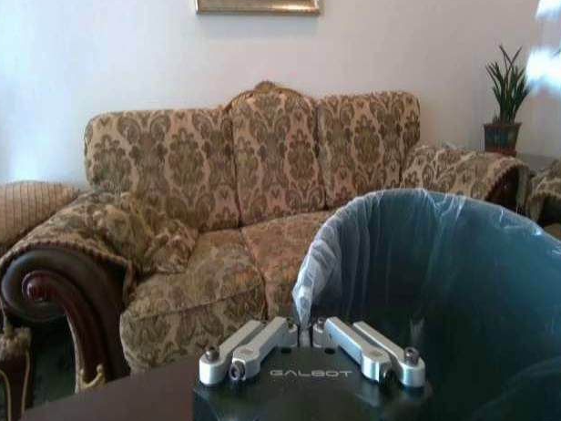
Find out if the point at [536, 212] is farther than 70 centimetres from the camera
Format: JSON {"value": true}
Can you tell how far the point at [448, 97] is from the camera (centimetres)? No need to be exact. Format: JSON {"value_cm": 242}
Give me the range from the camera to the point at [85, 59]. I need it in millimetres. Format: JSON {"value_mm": 1690}
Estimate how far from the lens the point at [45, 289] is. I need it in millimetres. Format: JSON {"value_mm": 980}
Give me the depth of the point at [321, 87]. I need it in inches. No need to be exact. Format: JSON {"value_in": 83}
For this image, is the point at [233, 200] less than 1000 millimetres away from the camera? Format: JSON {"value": false}
